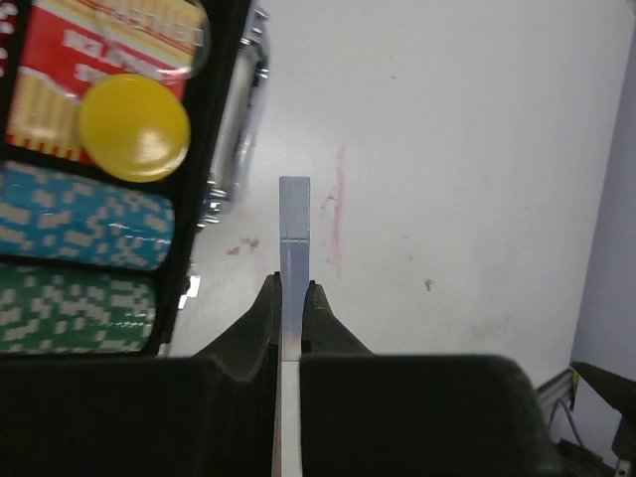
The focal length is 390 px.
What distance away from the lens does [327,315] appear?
105 millimetres

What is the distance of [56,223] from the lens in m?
0.158

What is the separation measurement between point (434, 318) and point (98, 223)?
371 mm

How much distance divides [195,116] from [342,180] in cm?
14.3

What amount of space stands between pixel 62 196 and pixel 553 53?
0.610 meters

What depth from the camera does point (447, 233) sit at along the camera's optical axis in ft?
1.417

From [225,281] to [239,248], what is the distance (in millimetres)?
25

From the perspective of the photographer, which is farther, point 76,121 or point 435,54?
point 435,54

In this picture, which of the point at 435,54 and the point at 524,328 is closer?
the point at 435,54

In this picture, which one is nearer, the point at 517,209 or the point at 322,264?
the point at 322,264

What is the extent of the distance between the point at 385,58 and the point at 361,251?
16.6 cm

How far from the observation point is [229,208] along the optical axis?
0.257 meters

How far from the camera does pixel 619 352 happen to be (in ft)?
2.601

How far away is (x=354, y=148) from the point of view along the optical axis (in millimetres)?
322

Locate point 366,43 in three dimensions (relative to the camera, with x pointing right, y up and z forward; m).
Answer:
(0.037, 0.161, 0.310)

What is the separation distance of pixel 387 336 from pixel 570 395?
2.346 feet

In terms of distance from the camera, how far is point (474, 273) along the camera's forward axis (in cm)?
48.7

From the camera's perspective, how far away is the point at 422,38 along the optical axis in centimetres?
35.3

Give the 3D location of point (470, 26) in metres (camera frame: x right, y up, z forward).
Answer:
(0.154, 0.222, 0.395)

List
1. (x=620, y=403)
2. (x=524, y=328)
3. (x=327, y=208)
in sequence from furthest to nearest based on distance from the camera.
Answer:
(x=524, y=328) → (x=620, y=403) → (x=327, y=208)

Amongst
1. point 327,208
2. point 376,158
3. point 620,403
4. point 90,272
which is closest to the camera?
point 90,272

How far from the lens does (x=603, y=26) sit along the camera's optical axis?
0.623 meters

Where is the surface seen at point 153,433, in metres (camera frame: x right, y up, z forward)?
(-0.016, -0.018, 0.037)
